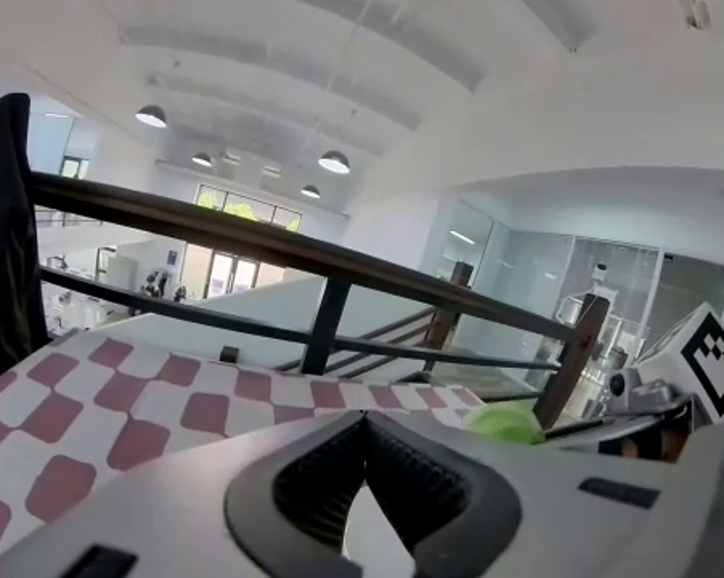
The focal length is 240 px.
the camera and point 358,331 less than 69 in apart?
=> No
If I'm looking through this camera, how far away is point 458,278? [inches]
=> 99.3 in
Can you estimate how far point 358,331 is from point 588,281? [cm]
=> 340.5 cm
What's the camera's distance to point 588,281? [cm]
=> 277.6 cm
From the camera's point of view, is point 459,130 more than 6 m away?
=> No
